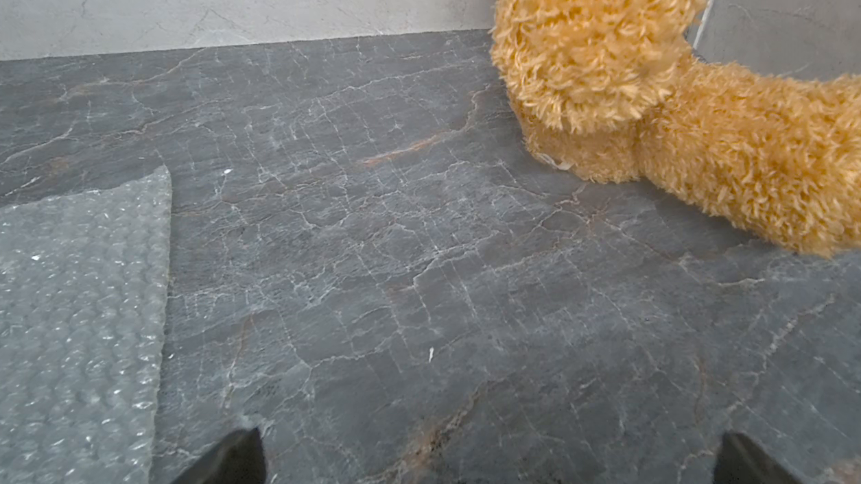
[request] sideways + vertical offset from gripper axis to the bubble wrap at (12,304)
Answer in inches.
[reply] In the tool frame, pointing the fingers straight at the bubble wrap at (12,304) calls for a shift of 8.9 in to the left and 2.1 in down.
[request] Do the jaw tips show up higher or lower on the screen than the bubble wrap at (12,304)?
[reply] In the frame, the jaw tips appear lower than the bubble wrap at (12,304).
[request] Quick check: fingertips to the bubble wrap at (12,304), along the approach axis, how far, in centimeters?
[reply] The approach-axis offset between the TCP and the bubble wrap at (12,304) is 10.6 cm.
